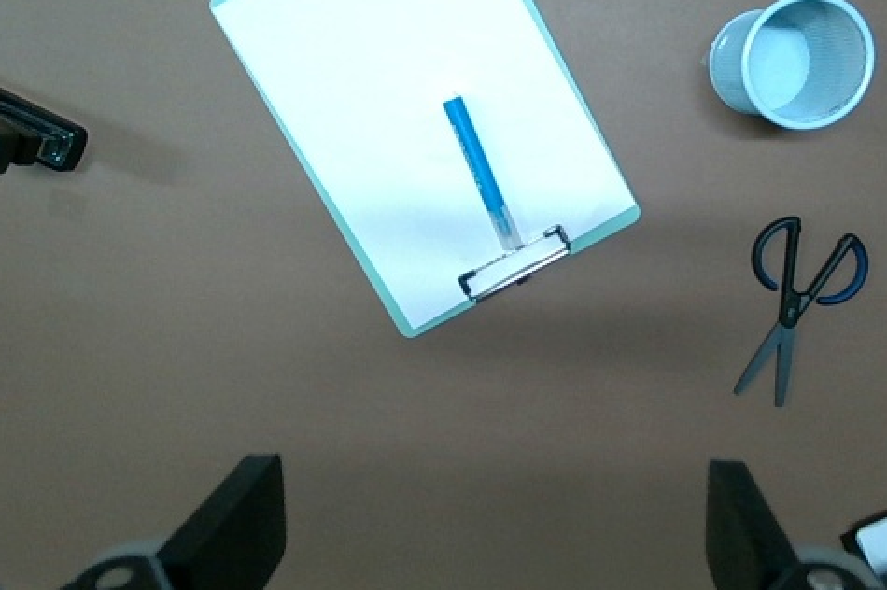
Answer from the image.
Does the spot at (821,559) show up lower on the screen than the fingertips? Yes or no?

Yes.

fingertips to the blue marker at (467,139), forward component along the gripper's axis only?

Roughly 40.6 centimeters.

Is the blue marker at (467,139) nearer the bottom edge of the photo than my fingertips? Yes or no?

No.

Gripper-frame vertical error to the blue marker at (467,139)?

Up by 7.3 centimeters.

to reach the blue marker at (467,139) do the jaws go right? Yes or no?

No

